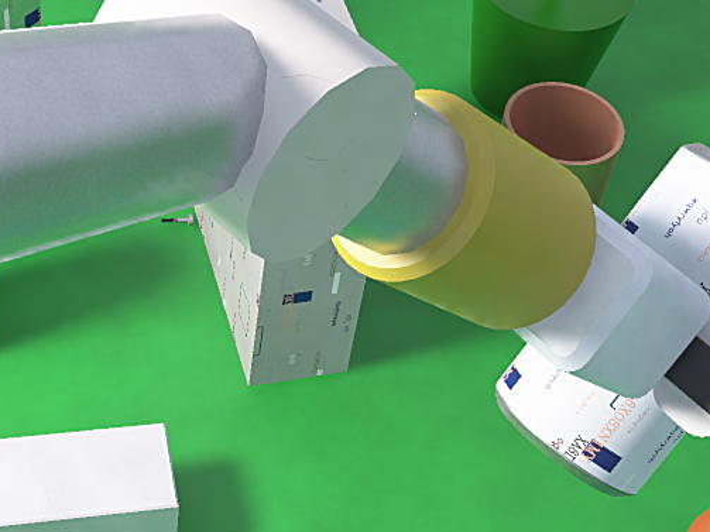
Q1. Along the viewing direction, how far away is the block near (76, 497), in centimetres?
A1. 76

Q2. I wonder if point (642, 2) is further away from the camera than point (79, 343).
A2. Yes.

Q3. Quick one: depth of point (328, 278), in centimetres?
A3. 83

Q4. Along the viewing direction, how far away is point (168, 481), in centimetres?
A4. 78

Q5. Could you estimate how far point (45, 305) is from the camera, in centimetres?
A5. 91

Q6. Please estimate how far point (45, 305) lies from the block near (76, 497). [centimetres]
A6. 18

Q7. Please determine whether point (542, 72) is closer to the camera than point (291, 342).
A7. No.

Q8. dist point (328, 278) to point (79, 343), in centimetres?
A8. 17

